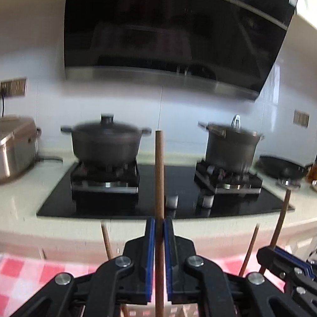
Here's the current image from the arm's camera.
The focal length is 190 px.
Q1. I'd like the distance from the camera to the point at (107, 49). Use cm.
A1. 64.6 cm

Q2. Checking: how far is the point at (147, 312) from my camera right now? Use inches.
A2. 6.8 in

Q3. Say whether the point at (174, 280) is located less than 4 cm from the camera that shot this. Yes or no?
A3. no

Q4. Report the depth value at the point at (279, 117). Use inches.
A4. 40.3 in

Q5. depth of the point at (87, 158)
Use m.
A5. 0.551 m

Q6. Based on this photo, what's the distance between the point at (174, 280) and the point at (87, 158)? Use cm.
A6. 53.3 cm

